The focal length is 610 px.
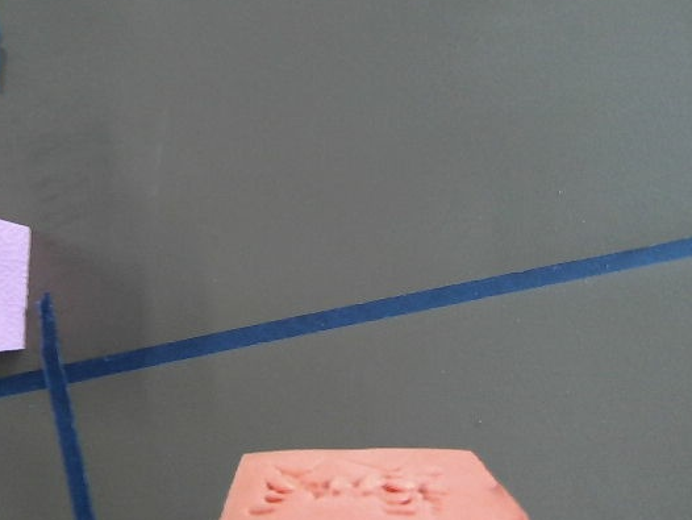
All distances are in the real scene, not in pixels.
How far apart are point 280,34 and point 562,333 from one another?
0.687 feet

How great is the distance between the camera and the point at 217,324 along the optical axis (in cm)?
30.2

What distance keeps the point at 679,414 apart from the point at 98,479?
0.292 m

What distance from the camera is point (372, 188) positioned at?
313 mm

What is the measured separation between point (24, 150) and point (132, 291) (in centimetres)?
9.0

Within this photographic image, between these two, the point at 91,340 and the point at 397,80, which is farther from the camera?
the point at 397,80

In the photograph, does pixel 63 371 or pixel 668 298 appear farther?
pixel 668 298

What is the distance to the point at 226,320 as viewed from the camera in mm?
303

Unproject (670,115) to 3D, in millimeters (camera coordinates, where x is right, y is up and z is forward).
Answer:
(168, 75, 325)

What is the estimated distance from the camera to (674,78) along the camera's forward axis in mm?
327

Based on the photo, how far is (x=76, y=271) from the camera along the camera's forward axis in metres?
0.300

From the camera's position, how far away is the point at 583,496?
30.5 centimetres

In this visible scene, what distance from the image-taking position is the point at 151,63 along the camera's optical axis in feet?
1.020

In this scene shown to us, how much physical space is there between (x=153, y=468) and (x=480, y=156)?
22.7 cm

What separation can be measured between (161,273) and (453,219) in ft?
0.492

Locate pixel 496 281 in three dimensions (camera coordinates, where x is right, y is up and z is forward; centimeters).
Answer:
(7.6, -1.1, 31.3)

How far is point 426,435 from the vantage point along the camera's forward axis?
0.305 meters

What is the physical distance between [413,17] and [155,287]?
0.627ft

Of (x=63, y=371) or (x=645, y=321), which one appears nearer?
(x=63, y=371)

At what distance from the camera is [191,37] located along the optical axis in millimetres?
313

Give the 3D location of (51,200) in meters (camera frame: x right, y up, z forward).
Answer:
(-0.147, 0.030, 0.302)
